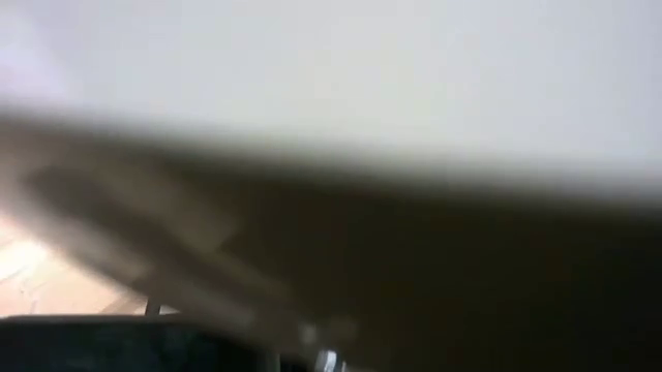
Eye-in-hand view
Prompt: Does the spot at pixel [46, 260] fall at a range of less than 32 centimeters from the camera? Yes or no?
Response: yes

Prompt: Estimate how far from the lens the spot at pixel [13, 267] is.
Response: around 13.5 centimeters

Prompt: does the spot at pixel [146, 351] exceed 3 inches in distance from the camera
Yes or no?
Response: no

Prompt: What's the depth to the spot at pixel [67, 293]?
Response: around 14.3 centimeters

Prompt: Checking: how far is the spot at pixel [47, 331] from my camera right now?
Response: around 3.7 centimeters

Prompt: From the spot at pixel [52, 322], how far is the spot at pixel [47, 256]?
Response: around 14.4 centimeters

